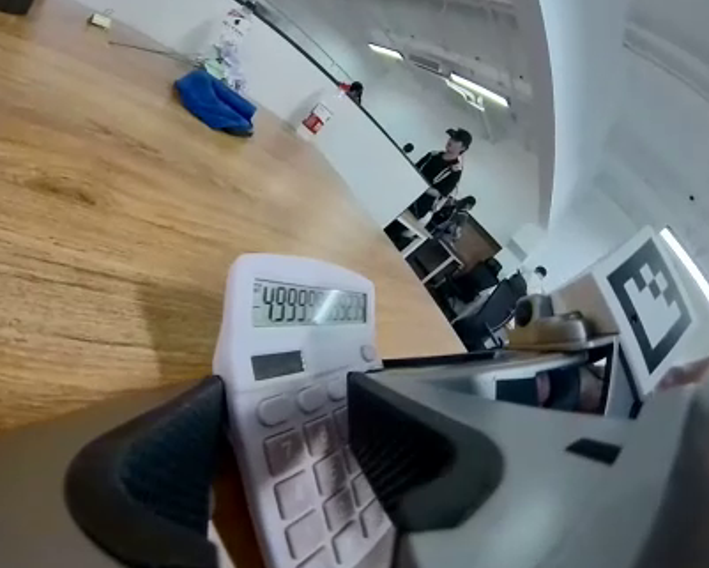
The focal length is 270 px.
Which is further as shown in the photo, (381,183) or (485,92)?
(485,92)

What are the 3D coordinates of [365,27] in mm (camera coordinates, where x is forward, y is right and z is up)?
(4164, 565, 5213)

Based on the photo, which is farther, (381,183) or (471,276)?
(471,276)

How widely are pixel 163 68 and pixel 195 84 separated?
158mm

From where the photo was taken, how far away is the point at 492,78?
10.991ft

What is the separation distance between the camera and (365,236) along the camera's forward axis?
496 millimetres

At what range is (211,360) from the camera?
4.59 inches

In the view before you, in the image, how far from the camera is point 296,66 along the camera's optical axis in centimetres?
63.5

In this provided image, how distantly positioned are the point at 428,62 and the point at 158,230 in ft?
18.086

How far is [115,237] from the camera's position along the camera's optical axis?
101 mm

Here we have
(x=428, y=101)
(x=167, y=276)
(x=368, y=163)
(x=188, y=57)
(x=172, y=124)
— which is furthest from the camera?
(x=428, y=101)

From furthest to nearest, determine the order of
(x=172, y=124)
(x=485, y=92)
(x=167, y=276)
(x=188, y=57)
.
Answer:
(x=485, y=92)
(x=188, y=57)
(x=172, y=124)
(x=167, y=276)

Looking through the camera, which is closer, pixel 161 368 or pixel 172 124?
pixel 161 368

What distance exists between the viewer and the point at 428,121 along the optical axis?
457.1cm

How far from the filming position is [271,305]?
0.102 meters

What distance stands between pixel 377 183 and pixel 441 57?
4.367 m

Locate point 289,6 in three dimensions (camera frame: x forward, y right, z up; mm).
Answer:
(3252, -846, 5041)

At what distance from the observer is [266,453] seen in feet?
0.287

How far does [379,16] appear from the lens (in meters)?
3.648

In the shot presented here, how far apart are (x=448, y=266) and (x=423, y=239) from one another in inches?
97.57

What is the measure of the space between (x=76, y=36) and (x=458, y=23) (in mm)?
4689

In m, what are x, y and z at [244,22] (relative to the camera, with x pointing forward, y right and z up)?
(0.400, -0.212, 0.598)
